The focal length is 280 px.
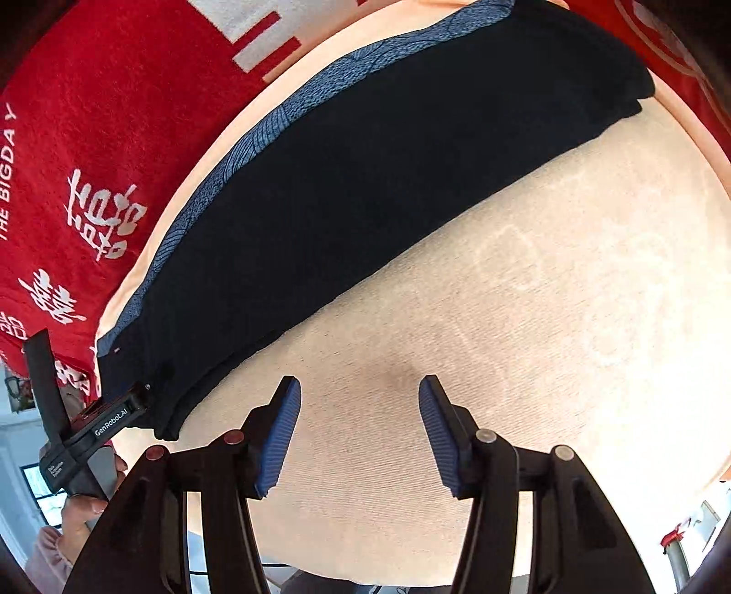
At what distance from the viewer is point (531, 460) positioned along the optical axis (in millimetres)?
68

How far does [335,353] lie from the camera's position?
16.7 cm

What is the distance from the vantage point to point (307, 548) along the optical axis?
19.9 centimetres

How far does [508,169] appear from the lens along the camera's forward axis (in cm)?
12.3

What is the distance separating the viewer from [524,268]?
4.72 inches

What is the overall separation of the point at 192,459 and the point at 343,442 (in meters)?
0.111

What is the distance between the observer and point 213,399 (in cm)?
23.0

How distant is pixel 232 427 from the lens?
21.7 centimetres

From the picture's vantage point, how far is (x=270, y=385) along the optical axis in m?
0.192

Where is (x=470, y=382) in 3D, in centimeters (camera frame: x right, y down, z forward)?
(5.6, 3.6, 13.3)

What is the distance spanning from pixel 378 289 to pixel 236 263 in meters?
0.118

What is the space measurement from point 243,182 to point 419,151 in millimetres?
135

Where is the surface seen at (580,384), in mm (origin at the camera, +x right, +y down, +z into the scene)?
(110, 37, 106)

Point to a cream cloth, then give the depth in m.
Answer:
(526,320), 0.120 m

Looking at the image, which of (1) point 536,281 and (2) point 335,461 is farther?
(2) point 335,461

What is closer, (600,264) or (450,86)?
(600,264)

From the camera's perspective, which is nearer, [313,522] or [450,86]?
[450,86]

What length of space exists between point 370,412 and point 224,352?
13.2 cm
